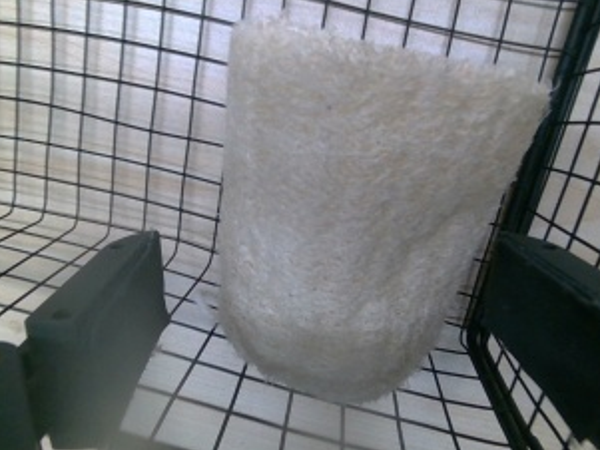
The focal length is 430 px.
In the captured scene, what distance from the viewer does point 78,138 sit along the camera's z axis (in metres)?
0.153

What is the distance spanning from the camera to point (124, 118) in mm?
148

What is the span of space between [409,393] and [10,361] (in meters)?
0.138

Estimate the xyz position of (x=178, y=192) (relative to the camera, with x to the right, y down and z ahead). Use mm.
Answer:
(-43, -12, 153)

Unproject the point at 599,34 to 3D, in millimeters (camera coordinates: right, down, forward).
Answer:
(84, -53, 124)

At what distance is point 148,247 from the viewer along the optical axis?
0.087 metres

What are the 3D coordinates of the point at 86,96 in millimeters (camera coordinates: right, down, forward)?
(-74, -45, 149)

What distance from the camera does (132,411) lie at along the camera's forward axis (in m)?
0.181

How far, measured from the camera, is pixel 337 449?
0.563 ft

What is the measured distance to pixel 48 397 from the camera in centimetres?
5.9

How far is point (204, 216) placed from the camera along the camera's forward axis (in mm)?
153

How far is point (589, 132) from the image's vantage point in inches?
5.13

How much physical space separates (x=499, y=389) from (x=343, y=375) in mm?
57

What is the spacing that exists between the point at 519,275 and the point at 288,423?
0.397ft

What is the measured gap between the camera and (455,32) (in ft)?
0.419

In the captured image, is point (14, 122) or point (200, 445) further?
point (200, 445)

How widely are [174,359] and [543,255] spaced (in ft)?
0.458

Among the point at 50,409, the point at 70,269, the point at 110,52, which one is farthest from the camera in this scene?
the point at 70,269

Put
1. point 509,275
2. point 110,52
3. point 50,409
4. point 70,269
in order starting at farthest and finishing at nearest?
1. point 70,269
2. point 110,52
3. point 509,275
4. point 50,409

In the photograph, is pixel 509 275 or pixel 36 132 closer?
pixel 509 275

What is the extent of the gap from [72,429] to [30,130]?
132mm

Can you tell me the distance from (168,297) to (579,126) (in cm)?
14.9
